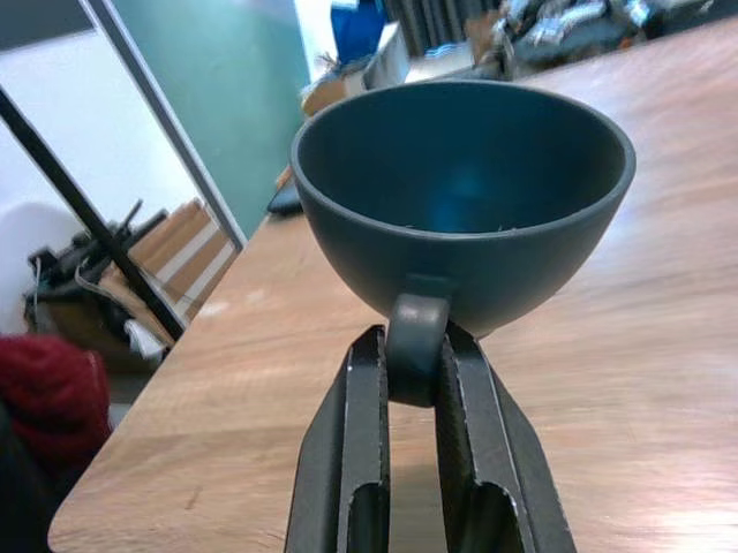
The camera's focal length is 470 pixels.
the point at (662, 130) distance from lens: 40.8 centimetres.
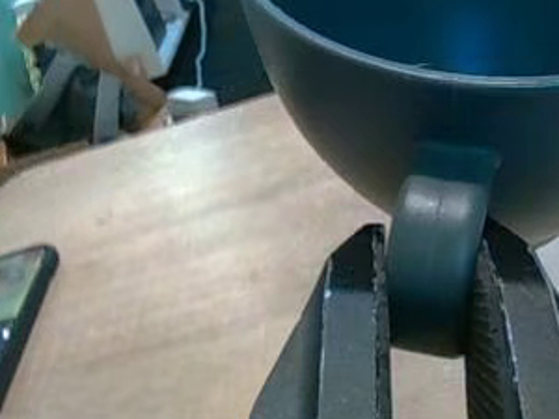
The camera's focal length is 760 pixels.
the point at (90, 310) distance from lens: 39.0 centimetres.
